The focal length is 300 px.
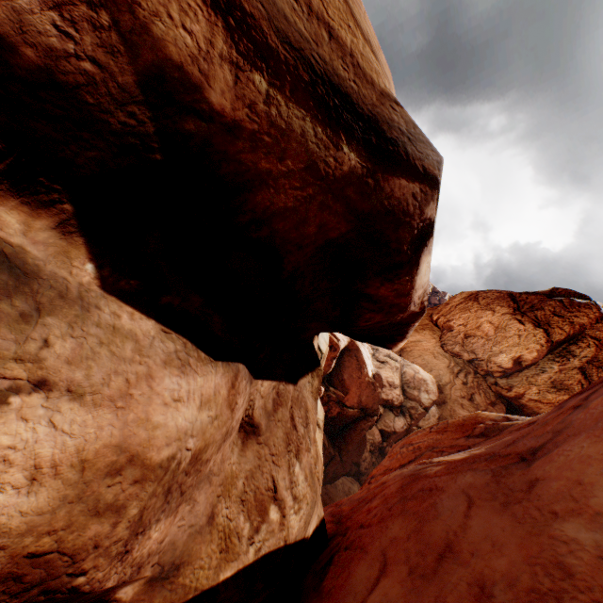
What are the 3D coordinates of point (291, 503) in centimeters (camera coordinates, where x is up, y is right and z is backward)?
(-282, -14, -421)

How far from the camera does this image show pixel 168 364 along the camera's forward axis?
2.28 metres

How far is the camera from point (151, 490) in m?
1.98

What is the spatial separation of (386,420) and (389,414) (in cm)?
78

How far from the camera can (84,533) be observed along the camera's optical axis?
5.36ft

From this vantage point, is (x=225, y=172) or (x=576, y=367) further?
(x=576, y=367)

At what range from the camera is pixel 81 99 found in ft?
4.77

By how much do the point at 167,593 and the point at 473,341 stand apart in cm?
4067

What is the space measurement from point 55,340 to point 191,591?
8.91 feet

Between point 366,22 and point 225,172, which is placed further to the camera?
point 366,22

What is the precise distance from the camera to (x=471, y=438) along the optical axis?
10180 mm

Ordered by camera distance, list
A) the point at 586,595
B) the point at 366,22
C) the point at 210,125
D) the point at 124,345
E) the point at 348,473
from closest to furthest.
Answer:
the point at 210,125 < the point at 124,345 < the point at 586,595 < the point at 366,22 < the point at 348,473

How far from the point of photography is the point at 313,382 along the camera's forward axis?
19.0 ft

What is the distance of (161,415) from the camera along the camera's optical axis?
211 centimetres

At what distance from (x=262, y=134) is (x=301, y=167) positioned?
1.31ft

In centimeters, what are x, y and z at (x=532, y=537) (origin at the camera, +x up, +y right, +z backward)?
(-223, 219, -285)

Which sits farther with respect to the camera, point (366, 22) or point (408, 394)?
point (408, 394)

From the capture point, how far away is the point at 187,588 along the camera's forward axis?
2750 mm

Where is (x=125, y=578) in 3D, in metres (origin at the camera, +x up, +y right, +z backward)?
(-1.85, -1.17, -2.01)

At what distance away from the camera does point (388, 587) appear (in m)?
3.12

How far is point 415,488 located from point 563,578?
3082mm

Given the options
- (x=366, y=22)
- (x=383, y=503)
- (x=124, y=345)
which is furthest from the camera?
(x=383, y=503)

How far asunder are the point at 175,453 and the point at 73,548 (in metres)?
0.69
